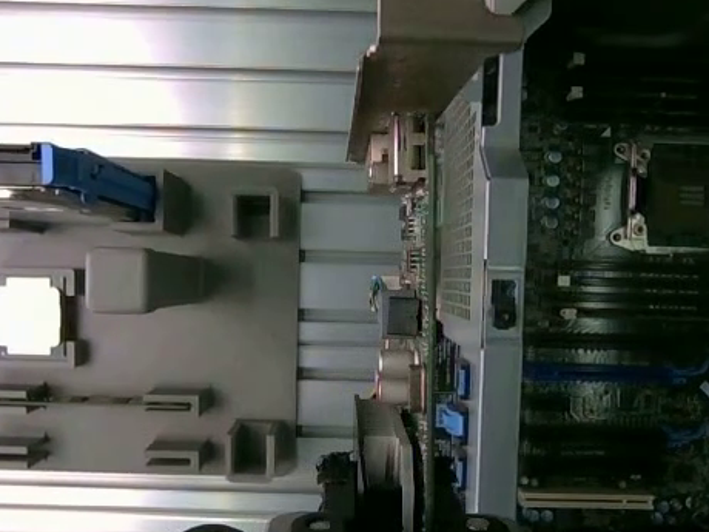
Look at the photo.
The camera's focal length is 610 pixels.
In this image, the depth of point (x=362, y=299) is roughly 411 mm.
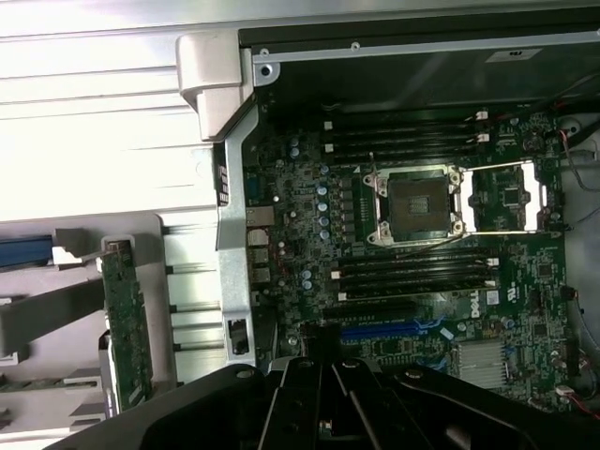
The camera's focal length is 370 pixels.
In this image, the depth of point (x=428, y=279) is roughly 355 mm.
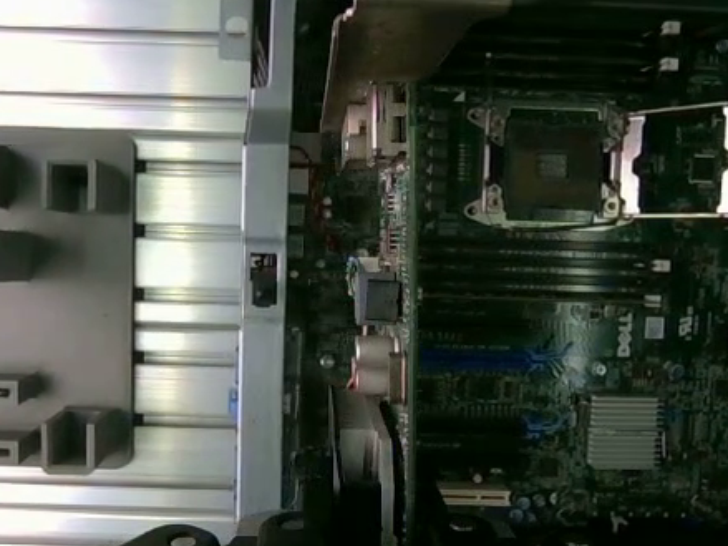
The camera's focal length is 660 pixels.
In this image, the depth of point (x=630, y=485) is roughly 407 mm.
